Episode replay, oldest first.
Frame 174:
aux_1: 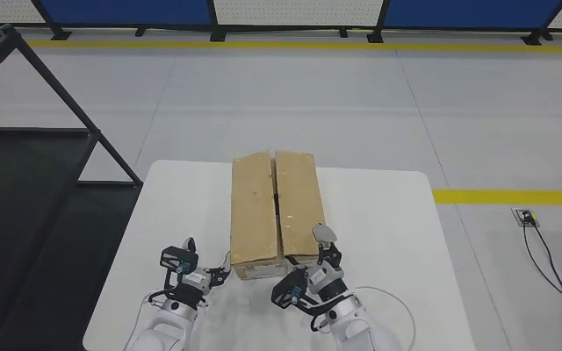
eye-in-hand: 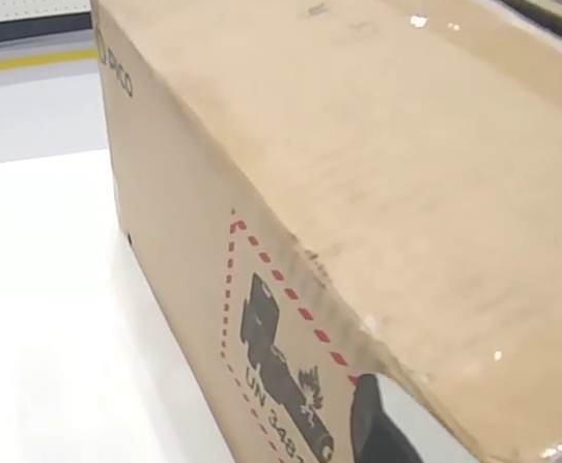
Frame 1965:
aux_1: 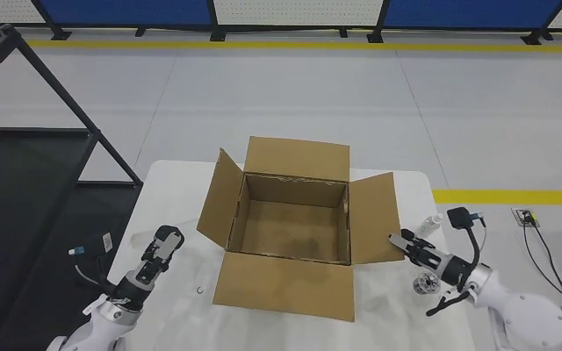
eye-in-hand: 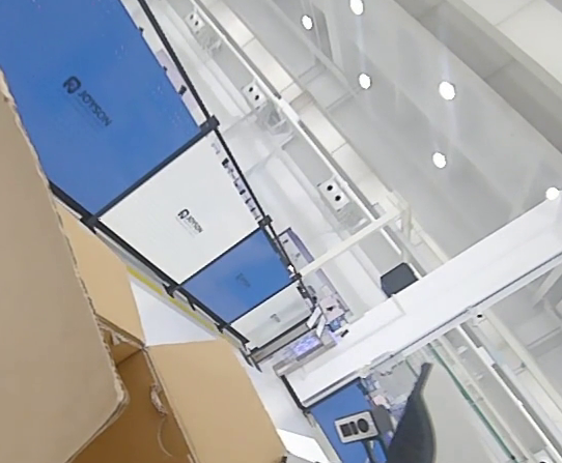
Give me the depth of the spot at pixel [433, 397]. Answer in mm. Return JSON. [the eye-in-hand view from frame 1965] {"value_mm": 106}
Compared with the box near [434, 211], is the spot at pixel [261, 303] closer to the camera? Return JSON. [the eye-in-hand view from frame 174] {"value": false}
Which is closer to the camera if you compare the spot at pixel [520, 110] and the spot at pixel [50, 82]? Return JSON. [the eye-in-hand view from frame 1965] {"value": "spot at pixel [50, 82]"}
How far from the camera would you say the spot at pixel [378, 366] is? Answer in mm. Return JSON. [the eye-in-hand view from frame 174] {"value_mm": 119}
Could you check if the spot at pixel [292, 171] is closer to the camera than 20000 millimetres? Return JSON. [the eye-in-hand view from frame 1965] {"value": true}
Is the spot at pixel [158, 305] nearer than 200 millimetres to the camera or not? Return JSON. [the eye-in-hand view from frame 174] {"value": false}
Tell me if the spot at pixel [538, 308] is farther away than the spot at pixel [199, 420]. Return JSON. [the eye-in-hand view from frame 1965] {"value": true}
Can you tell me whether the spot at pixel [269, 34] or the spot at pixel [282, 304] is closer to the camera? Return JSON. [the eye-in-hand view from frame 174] {"value": "spot at pixel [282, 304]"}
